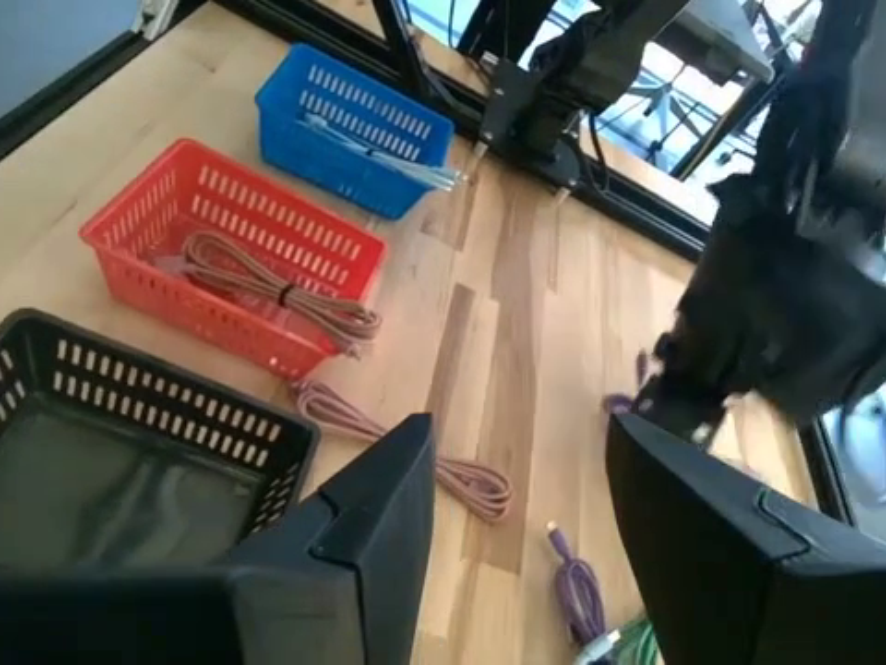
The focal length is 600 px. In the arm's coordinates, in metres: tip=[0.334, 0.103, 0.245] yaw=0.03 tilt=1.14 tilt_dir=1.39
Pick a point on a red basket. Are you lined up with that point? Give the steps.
Red basket: at (231, 259)
Going straight down, the gripper lands: below the image
Gap right in the image ≈ -0.086 m
Gap up in the image ≈ 0.242 m
Image right, in the arm's axes = (cos(yaw), sin(yaw)) = (cos(0.03), sin(0.03)) = (1.000, 0.030)
Image up, in the arm's axes = (-sin(yaw), cos(yaw)) = (-0.030, 1.000)
Move = gap right × image right + gap up × image up = -0.086 × (1.000, 0.030) + 0.242 × (-0.030, 1.000) = (-0.093, 0.239) m
Goal = tip + move = (0.334, 0.103) + (-0.093, 0.239) = (0.241, 0.342) m
Distance to move = √((-0.093)² + 0.239²) = 0.256 m
Lined up (within 0.02 m)? 0.256 ≥ 0.02, so no
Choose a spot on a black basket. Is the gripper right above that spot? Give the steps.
Black basket: at (74, 444)
Going straight down, the gripper lands: below the image
Gap right in the image ≈ -0.124 m
Gap up in the image ≈ 0.103 m
Image right, in the arm's axes = (cos(yaw), sin(yaw)) = (cos(0.03), sin(0.03)) = (1.000, 0.030)
Image up, in the arm's axes = (-sin(yaw), cos(yaw)) = (-0.030, 1.000)
Move = gap right × image right + gap up × image up = -0.124 × (1.000, 0.030) + 0.103 × (-0.030, 1.000) = (-0.127, 0.099) m
Goal = tip + move = (0.334, 0.103) + (-0.127, 0.099) = (0.207, 0.202) m
Distance to move = √((-0.127)² + 0.099²) = 0.161 m
Lined up (within 0.02 m)? 0.161 ≥ 0.02, so no
